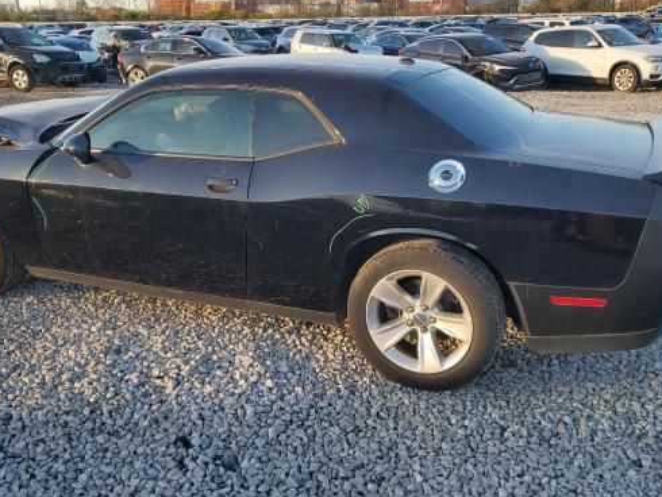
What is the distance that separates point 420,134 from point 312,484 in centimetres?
168

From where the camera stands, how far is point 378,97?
128 inches

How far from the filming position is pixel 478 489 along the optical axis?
2597mm

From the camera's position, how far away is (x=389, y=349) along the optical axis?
326cm

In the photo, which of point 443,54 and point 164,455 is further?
point 443,54

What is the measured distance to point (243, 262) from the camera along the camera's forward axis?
11.3 feet

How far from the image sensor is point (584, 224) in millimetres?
2814

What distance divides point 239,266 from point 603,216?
1.82 metres

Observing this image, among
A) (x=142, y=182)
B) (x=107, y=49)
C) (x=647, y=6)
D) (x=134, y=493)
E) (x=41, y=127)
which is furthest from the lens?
(x=647, y=6)

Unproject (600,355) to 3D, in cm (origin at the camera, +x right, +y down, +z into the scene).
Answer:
(149, 59, 360)

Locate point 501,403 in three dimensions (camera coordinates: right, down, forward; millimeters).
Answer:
(832, 754, 3165)

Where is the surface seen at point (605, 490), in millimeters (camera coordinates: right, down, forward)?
(1084, 957, 2579)

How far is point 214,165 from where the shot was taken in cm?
343

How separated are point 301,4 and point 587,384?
8046 centimetres

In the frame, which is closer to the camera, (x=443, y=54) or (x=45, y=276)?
(x=45, y=276)

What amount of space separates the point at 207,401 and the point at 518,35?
798 inches

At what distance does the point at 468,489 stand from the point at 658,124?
2.46 meters

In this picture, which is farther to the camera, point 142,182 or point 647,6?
point 647,6

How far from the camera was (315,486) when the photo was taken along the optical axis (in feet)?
8.60

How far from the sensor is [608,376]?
3384 millimetres

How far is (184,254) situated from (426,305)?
1384 mm

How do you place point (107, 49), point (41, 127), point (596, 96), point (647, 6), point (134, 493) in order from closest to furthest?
point (134, 493) < point (41, 127) < point (596, 96) < point (107, 49) < point (647, 6)

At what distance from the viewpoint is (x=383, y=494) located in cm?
257
